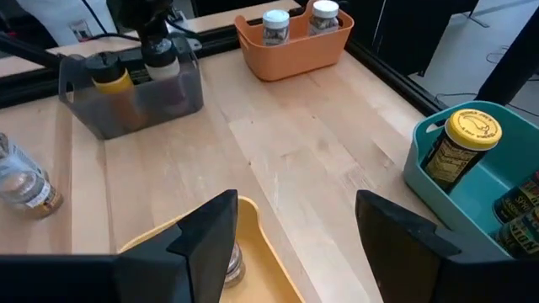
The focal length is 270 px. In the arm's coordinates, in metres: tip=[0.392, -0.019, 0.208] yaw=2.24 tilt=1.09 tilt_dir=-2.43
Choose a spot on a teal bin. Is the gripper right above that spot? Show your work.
Teal bin: pixel (509, 162)
Going straight down, the gripper lands: below the picture
Error right in the picture ≈ 0.281 m
Error up in the picture ≈ 0.164 m
Picture right, in the arm's axes = (cos(yaw), sin(yaw)) = (cos(2.24), sin(2.24)) = (-0.620, 0.784)
Picture up, in the arm's axes = (-sin(yaw), cos(yaw)) = (-0.784, -0.620)
Move = error right × picture right + error up × picture up = 0.281 × (-0.620, 0.784) + 0.164 × (-0.784, -0.620) = (-0.303, 0.119) m
New position = tip + move = (0.392, -0.019) + (-0.303, 0.119) = (0.089, 0.100) m
Distance to move = √((-0.303)² + 0.119²) = 0.326 m
Lined up (within 0.02 m)? 0.326 ≥ 0.02, so no
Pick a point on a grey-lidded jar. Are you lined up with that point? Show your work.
Grey-lidded jar: pixel (275, 18)
Going straight down, the gripper lands: below the picture
Error right in the picture ≈ -0.012 m
Error up in the picture ≈ 0.405 m
Picture right, in the arm's axes = (cos(yaw), sin(yaw)) = (cos(2.24), sin(2.24)) = (-0.620, 0.784)
Picture up, in the arm's axes = (-sin(yaw), cos(yaw)) = (-0.784, -0.620)
Move = error right × picture right + error up × picture up = -0.012 × (-0.620, 0.784) + 0.405 × (-0.784, -0.620) = (-0.310, -0.261) m
New position = tip + move = (0.392, -0.019) + (-0.310, -0.261) = (0.082, -0.280) m
Distance to move = √((-0.310)² + (-0.261)²) = 0.405 m
Lined up (within 0.02 m)? 0.405 ≥ 0.02, so no
